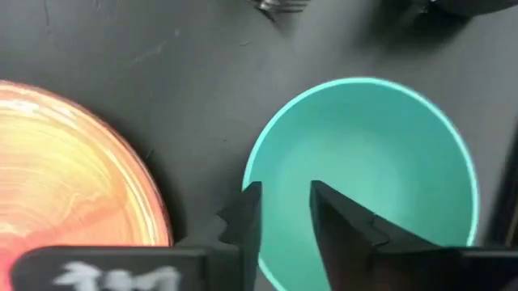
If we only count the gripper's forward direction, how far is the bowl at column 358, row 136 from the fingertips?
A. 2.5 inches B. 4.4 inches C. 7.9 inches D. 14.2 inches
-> B. 4.4 inches
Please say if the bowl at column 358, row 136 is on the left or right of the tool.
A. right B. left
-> A. right
